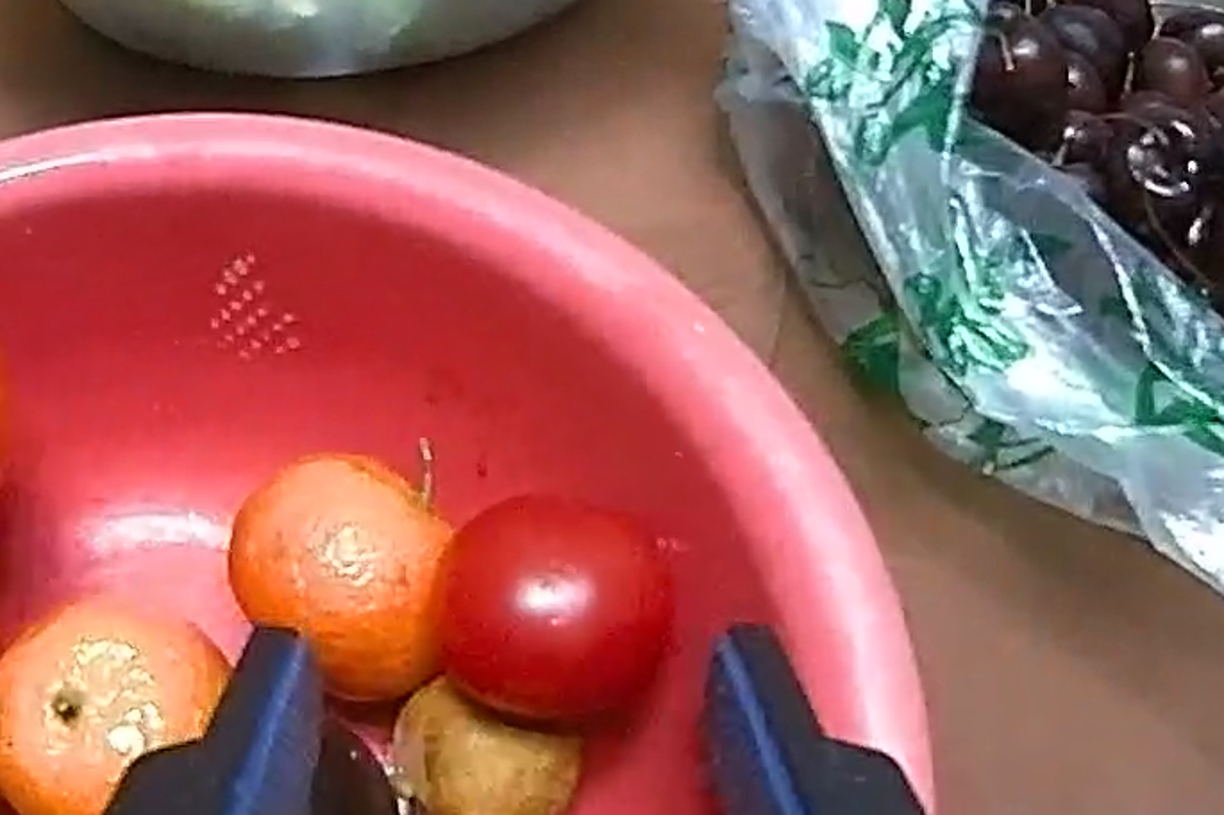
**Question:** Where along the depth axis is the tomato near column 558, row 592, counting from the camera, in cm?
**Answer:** roughly 13.3 cm

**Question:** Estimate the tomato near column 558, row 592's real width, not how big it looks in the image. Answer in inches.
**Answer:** roughly 1.1 in

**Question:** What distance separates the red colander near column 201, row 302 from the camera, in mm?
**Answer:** roughly 175 mm

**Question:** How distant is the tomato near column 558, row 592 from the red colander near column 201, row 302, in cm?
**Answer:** roughly 8.0 cm

